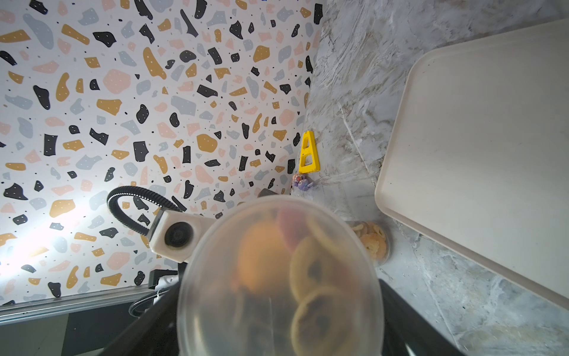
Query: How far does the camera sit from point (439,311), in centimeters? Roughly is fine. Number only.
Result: 31
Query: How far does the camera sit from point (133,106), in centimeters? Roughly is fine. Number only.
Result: 55
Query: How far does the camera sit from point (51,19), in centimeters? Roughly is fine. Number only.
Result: 45
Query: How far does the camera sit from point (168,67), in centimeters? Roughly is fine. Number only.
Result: 56
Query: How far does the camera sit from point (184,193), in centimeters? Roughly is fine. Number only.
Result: 67
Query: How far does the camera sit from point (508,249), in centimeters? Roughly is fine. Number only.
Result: 24
